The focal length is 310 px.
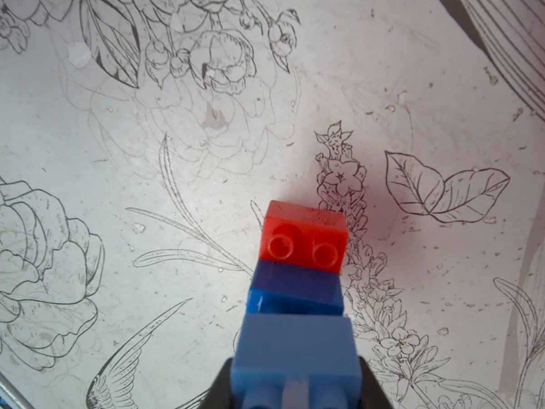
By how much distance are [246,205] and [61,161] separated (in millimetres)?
104

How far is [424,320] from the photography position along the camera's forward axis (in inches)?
7.19

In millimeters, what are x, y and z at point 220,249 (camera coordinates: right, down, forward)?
(-30, 24, 183)

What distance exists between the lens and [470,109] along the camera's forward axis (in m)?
0.14

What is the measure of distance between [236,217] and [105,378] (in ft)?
0.50

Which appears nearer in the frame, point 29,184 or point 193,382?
point 29,184

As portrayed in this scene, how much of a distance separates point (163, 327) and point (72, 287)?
6.1cm

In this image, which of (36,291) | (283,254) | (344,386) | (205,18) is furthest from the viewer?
(36,291)

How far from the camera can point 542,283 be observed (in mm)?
167

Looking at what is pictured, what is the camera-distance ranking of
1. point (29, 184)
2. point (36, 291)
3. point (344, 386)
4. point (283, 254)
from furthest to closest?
point (36, 291) > point (29, 184) > point (283, 254) > point (344, 386)

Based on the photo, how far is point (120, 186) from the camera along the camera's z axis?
0.18 m

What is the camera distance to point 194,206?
17.6 centimetres

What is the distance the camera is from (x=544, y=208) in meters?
0.15

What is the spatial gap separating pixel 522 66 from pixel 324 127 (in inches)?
3.82

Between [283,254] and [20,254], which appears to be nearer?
[283,254]

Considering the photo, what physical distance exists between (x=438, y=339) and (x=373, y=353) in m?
0.04

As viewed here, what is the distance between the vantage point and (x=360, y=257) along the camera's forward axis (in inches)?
6.87

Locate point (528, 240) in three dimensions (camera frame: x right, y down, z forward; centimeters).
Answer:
(14.3, 1.9, 16.0)

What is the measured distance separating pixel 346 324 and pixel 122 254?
152 mm

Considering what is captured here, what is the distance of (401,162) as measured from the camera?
15.6 centimetres

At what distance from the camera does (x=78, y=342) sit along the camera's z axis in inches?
8.52

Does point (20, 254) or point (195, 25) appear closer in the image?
point (195, 25)

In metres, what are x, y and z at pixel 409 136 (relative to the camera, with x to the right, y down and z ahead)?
(0.070, -0.033, 0.151)
